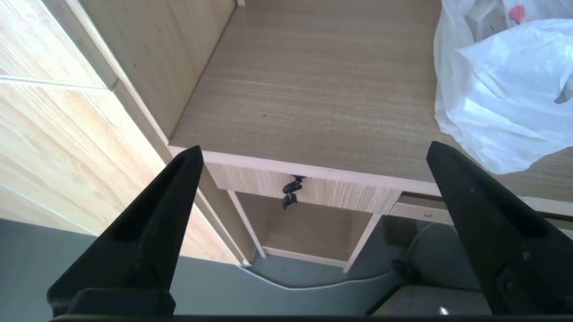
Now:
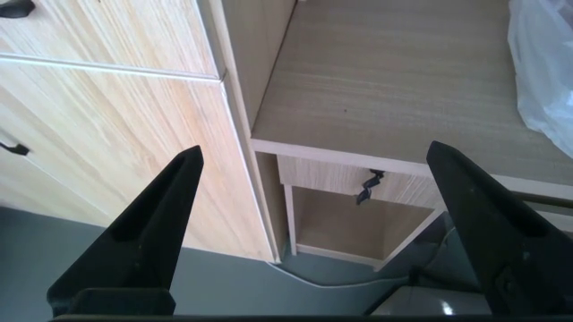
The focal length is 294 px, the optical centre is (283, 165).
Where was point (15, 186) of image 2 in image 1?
out of view
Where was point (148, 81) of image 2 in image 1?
[45, 91]
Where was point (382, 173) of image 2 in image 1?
[302, 178]
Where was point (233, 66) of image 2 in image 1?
[123, 76]
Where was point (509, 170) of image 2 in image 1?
[419, 174]
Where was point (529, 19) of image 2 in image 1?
[444, 23]
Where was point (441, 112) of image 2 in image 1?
[361, 116]
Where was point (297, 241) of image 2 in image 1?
[263, 244]
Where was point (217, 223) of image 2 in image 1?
hidden
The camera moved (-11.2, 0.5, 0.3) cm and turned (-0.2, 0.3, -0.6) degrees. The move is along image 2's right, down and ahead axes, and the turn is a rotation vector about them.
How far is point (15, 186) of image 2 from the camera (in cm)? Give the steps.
Same point in image 1: out of view, so can't triangulate
Estimated depth ≈ 71.7 cm
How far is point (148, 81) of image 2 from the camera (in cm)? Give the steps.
Same point in image 1: (45, 91)
Lens distortion: small
Corrected for the turn = (45, 91) rotated by (0.2, -0.3, 0.6) degrees = (43, 87)
Parallax in x = 43 − 148 = -105 px
Pixels from centre = 43 − 283 = -240 px
Depth = (focal length × move right − pixels from centre × move ahead) / parallax = (294 × (-11.2) − (-240) × 0.3) / (-105) = (-3292.8 − (-72)) / (-105) = -3220.8 / (-105) = 30.7 cm
